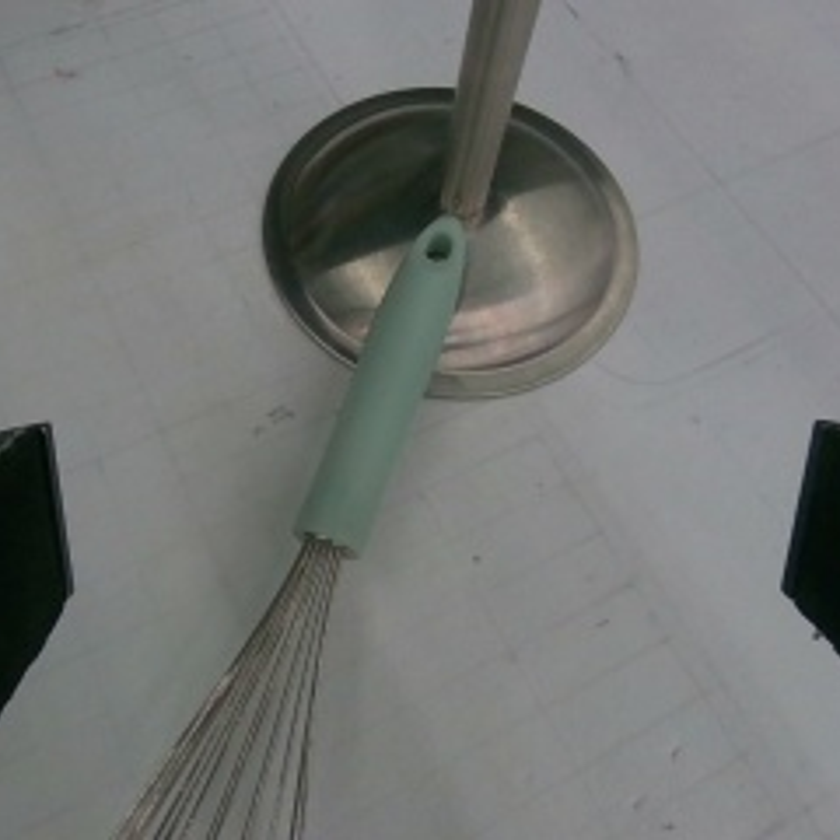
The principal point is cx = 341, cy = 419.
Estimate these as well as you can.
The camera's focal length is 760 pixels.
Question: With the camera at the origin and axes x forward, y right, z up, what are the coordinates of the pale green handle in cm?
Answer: (24.2, 2.2, 3.1)

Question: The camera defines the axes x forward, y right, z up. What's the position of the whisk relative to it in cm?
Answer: (21.6, -3.3, -10.6)

